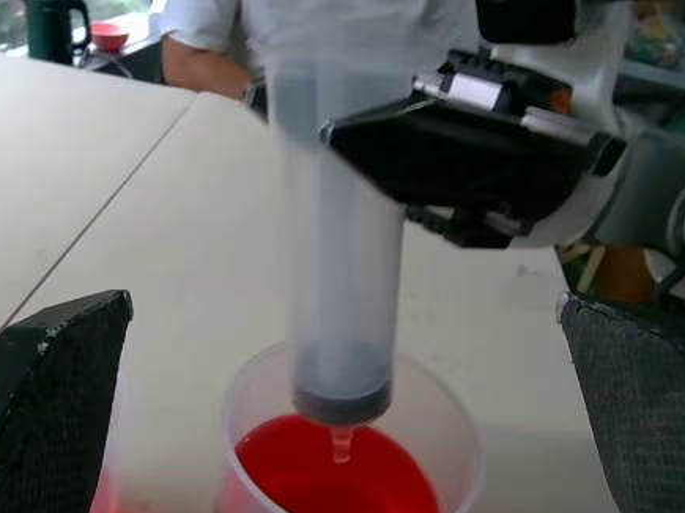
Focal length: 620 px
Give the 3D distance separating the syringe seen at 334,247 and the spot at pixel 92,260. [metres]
0.297 m or so.

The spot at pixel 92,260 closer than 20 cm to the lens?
No

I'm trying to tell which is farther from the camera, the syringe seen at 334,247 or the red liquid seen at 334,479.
The red liquid.

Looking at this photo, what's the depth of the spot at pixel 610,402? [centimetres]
About 9.0 cm.

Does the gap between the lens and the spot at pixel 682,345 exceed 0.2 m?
No

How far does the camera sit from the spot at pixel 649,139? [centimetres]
25.4 cm or so.

